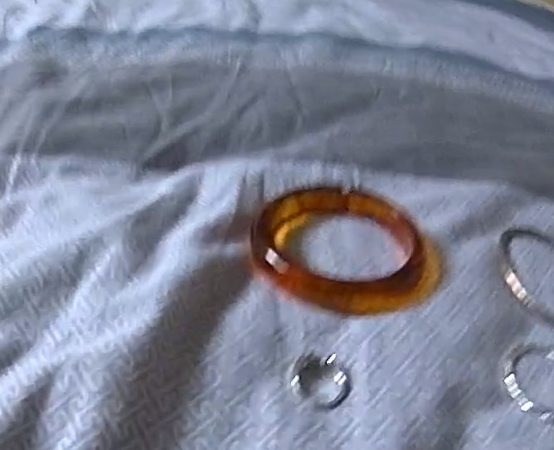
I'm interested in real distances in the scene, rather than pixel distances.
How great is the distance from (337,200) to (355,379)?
0.323 feet

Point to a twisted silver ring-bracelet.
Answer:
(544,384)

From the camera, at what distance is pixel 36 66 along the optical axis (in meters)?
0.37

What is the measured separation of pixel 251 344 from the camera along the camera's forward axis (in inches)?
6.86

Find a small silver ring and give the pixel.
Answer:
(320, 379)

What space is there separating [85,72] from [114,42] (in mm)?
82

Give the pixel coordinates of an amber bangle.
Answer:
[344,258]

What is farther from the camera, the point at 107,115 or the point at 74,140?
the point at 107,115

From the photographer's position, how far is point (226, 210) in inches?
9.05

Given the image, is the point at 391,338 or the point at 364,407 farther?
the point at 391,338

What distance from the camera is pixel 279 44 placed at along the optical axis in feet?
1.44

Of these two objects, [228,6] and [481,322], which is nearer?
[481,322]

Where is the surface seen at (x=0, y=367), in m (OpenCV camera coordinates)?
(-0.093, 0.044, 0.148)

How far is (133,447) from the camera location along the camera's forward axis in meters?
0.14

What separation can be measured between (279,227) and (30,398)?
0.13 metres

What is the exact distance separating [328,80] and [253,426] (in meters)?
0.29

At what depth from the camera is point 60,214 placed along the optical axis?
21.5 cm

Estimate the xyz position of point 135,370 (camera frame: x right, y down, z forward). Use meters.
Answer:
(-0.045, 0.046, 0.153)

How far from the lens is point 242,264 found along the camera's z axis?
204 millimetres

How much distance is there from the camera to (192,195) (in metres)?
0.24
